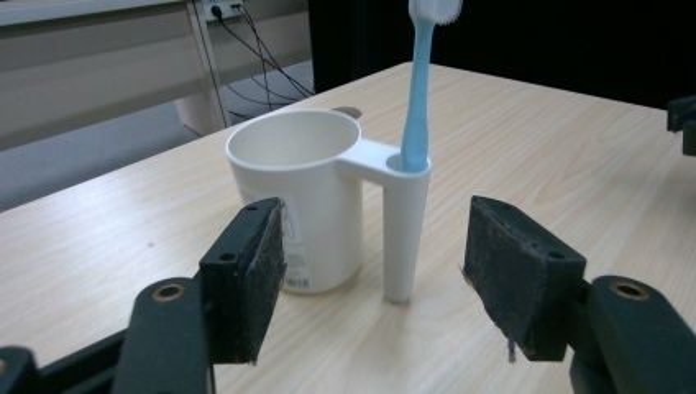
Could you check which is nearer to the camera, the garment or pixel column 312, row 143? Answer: I can't tell, because I don't see any garment.
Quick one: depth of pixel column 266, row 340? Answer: Approximately 204 mm.
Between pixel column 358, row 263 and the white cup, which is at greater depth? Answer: I think pixel column 358, row 263.
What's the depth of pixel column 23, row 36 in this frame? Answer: Maybe 1080 mm.
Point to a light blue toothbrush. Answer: column 421, row 91
